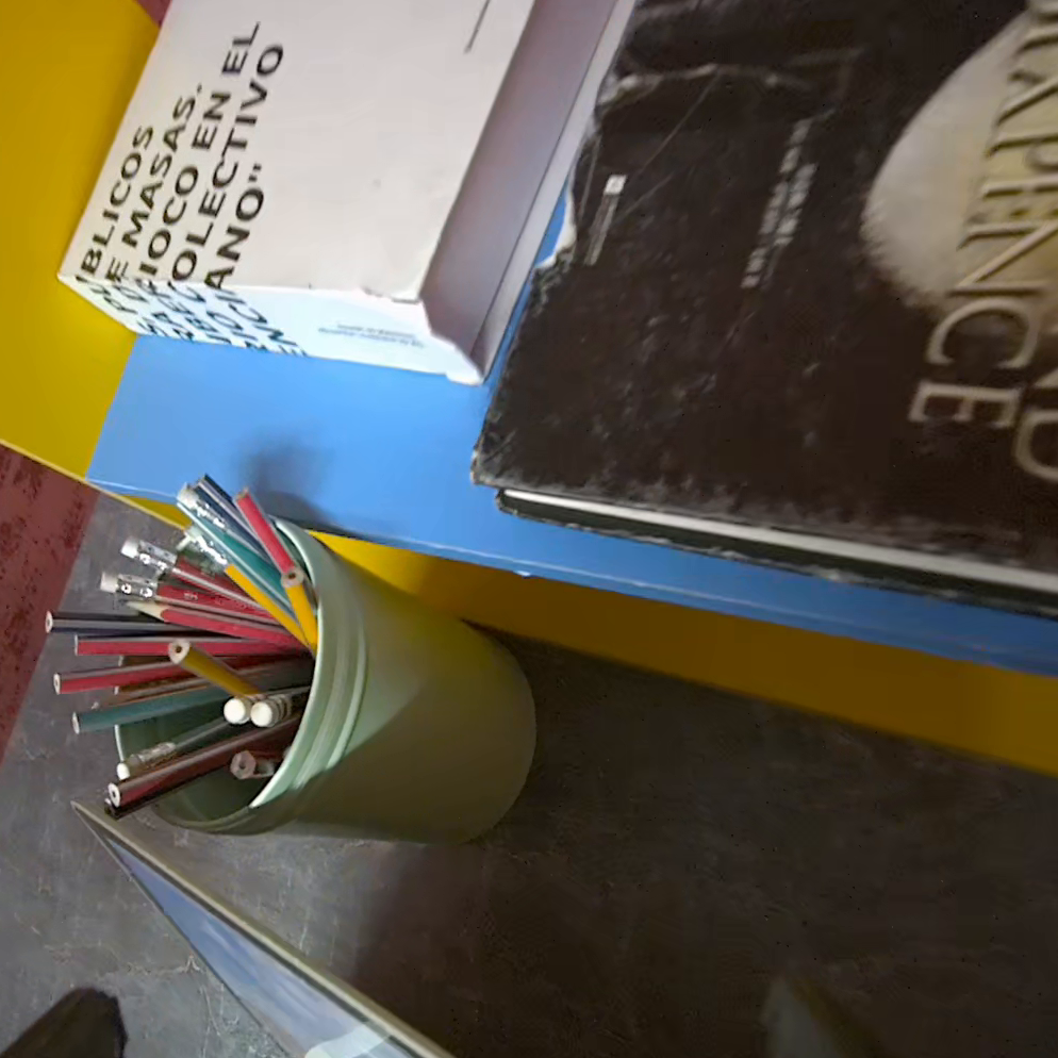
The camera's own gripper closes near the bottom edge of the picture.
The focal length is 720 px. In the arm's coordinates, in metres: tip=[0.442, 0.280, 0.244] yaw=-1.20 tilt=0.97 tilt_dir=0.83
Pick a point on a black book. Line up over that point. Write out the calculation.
Black book: at (973, 327)
Where the gripper would land: (761, 958)
Offset right in the picture: about 0.086 m
Offset up in the picture: about 0.114 m
Picture right, in the arm's axes = (cos(yaw), sin(yaw)) = (cos(-1.20), sin(-1.20)) = (0.362, -0.932)
Picture up, in the arm's axes = (-sin(yaw), cos(yaw)) = (0.932, 0.362)
Move = offset right * picture right + offset up * picture up = 0.086 * (0.362, -0.932) + 0.114 * (0.932, 0.362) = (0.137, -0.039) m
Goal = tip + move = (0.442, 0.280) + (0.137, -0.039) = (0.579, 0.241) m
Length of the move = sqrt(0.137^2 + (-0.039)^2) = 0.142 m
Lined up to begin with (within 0.02 m)? 0.142 >= 0.02, so no
